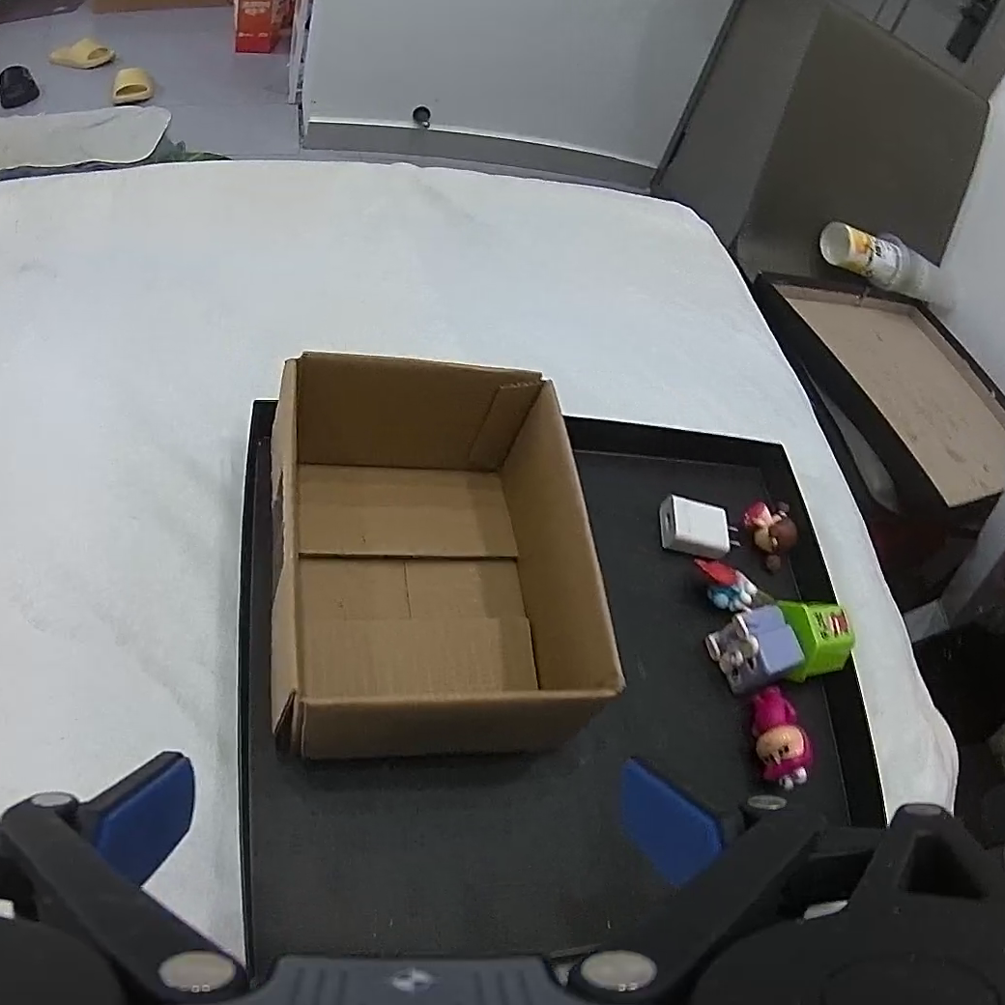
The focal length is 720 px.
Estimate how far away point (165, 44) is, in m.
1.650
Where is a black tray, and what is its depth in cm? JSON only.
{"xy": [443, 853], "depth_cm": 36.7}
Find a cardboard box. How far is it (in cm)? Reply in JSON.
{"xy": [443, 613], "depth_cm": 42.1}
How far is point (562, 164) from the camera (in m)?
1.551
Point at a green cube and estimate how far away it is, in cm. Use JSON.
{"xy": [823, 630], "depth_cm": 42.2}
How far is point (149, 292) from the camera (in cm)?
52.9
